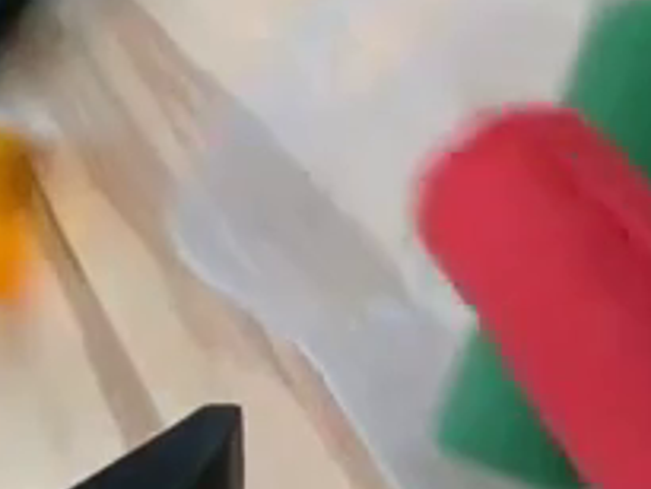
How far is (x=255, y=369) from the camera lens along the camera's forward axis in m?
0.310

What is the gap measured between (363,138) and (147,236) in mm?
91

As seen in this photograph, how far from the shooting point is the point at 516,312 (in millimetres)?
176

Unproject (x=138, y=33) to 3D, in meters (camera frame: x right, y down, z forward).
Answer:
(-0.069, -0.078, 0.389)

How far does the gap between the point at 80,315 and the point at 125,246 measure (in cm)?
3.0

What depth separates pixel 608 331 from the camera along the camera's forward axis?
0.526 feet

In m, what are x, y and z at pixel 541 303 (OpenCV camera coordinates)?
(0.036, 0.010, 0.171)

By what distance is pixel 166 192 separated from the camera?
356mm

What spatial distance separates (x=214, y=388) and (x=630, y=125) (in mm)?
159

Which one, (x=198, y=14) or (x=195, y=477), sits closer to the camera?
(x=195, y=477)

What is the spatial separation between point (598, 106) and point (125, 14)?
231 millimetres

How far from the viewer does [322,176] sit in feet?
1.027

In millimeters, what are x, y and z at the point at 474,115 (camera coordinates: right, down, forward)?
(42, -35, 285)

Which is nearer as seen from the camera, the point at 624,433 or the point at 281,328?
the point at 624,433

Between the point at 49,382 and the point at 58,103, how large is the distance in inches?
4.37

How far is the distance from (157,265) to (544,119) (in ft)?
0.622

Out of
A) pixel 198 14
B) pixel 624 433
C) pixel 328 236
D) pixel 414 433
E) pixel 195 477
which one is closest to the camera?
pixel 195 477

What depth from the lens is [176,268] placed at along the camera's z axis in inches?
13.47

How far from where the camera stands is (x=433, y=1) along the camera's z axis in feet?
1.000

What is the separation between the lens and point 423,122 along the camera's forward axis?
0.295 m

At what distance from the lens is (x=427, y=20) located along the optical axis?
30.4cm

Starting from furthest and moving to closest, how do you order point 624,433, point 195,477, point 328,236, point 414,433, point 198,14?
point 198,14
point 328,236
point 414,433
point 624,433
point 195,477

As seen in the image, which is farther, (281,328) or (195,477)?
(281,328)
